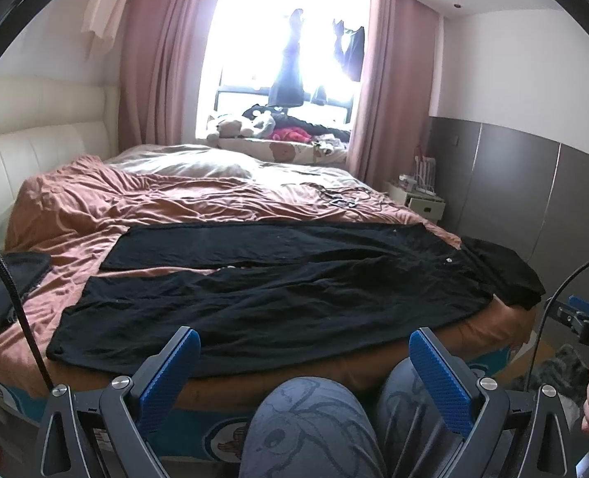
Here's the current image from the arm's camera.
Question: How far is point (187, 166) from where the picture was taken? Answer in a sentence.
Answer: I'd say 114.7 cm.

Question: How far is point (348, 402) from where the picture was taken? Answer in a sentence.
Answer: I'd say 23.0 cm.

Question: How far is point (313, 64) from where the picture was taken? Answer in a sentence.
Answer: I'd say 191.0 cm.

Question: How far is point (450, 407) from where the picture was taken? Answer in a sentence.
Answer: I'd say 6.1 cm.

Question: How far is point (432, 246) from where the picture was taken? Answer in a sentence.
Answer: I'd say 73.5 cm.

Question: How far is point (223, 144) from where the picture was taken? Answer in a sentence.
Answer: I'd say 170.3 cm.

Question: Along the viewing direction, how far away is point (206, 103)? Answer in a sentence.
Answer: Its depth is about 179.7 cm.

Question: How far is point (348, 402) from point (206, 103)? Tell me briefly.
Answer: Around 219.0 cm.

